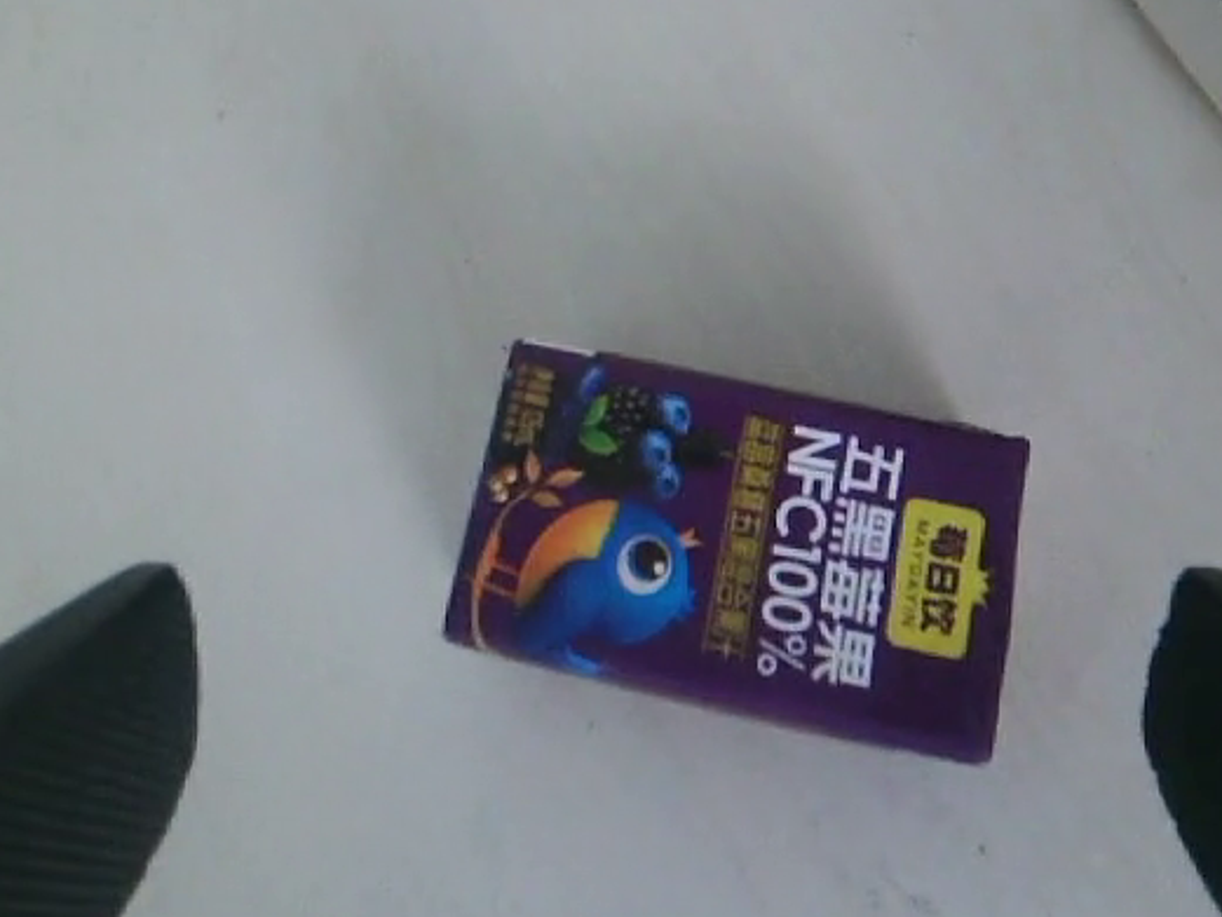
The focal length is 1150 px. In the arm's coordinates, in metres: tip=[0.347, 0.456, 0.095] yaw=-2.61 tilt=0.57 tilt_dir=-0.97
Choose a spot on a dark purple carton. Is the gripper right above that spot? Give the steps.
Dark purple carton: pixel (779, 557)
Spot straight below the gripper: (693, 624)
Error right in the picture ≈ 0.014 m
Error up in the picture ≈ 0.010 m
Picture right, in the arm's axes = (cos(yaw), sin(yaw)) = (cos(-2.61), sin(-2.61)) = (-0.862, -0.507)
Picture up, in the arm's axes = (-sin(yaw), cos(yaw)) = (0.507, -0.862)
Move = error right × picture right + error up × picture up = 0.014 × (-0.862, -0.507) + 0.010 × (0.507, -0.862) = (-0.007, -0.016) m
Target = tip + move = (0.347, 0.456) + (-0.007, -0.016) = (0.340, 0.440) m
Distance to move = √((-0.007)² + (-0.016)²) = 0.017 m
Lined up (within 0.02 m)? 0.017 < 0.02, so yes
